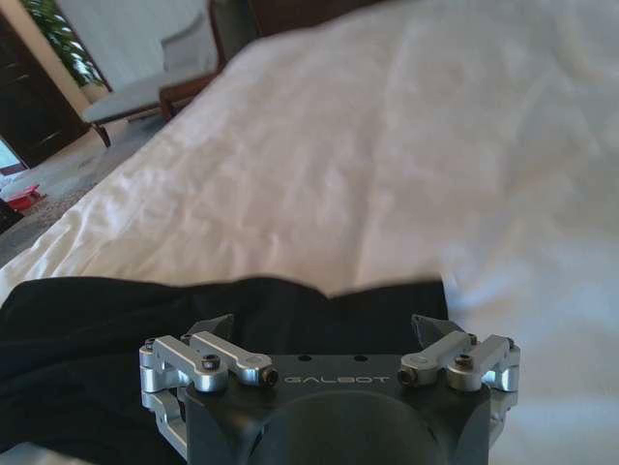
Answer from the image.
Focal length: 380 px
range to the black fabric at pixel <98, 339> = 382 mm
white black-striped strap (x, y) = Can't see any white black-striped strap
